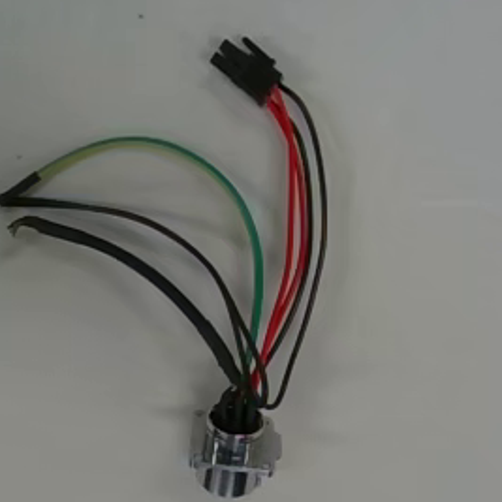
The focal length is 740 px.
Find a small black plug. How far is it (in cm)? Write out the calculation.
Location: (252, 72)
Edges: (220, 44), (274, 89)
Span in the image = sqrt((274 - 220)^2 + (89 - 44)^2) = 70 px
Real span ≈ 2.6 cm
Distance from the camera = focal length * real span / span in the image = 740 * 2.6 / 70 = 27.5 cm
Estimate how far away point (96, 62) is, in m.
0.282
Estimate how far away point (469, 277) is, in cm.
27.5
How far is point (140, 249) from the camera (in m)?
0.290
